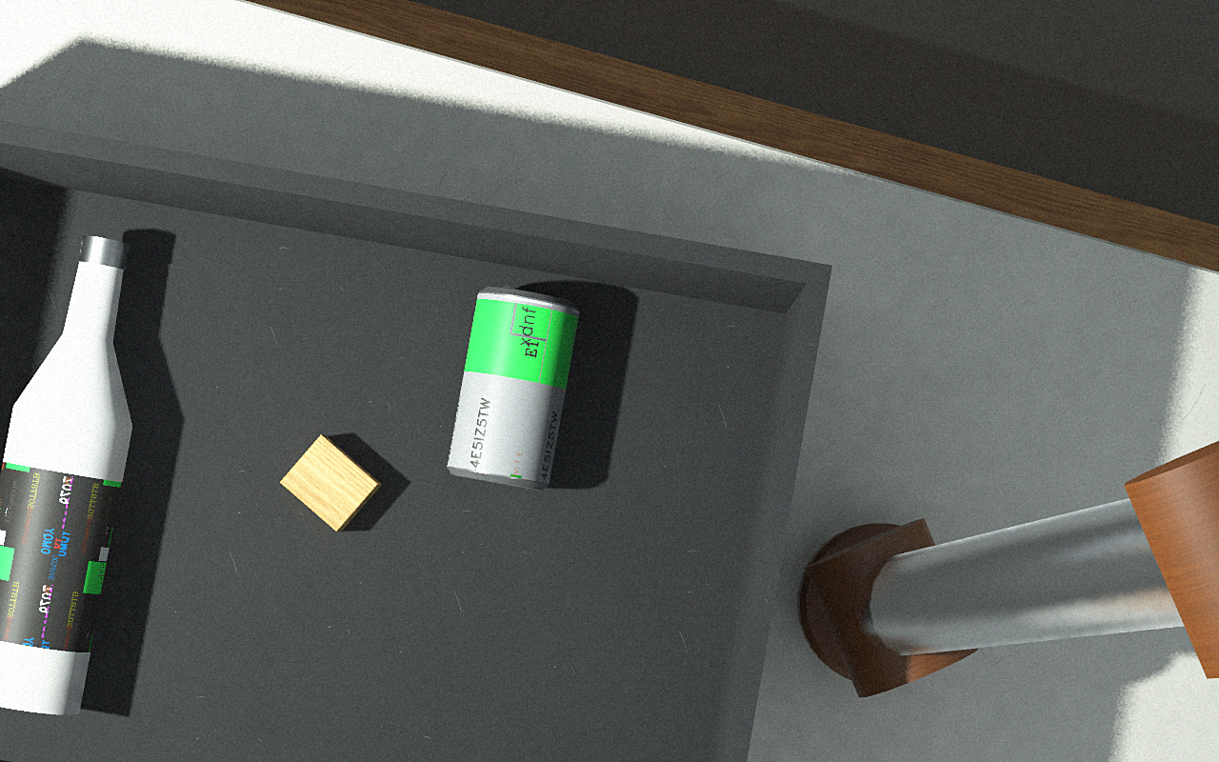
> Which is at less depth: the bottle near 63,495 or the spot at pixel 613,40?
the bottle near 63,495
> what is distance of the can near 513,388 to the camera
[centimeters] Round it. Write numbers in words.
one hundred seventy centimetres
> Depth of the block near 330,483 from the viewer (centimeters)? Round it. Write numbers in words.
one hundred seventy-four centimetres
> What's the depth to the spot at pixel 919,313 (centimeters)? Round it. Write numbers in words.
one hundred seventy-seven centimetres
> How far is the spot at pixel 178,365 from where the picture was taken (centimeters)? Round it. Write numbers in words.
one hundred seventy-seven centimetres
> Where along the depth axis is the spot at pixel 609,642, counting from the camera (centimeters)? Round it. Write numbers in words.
one hundred seventy-six centimetres
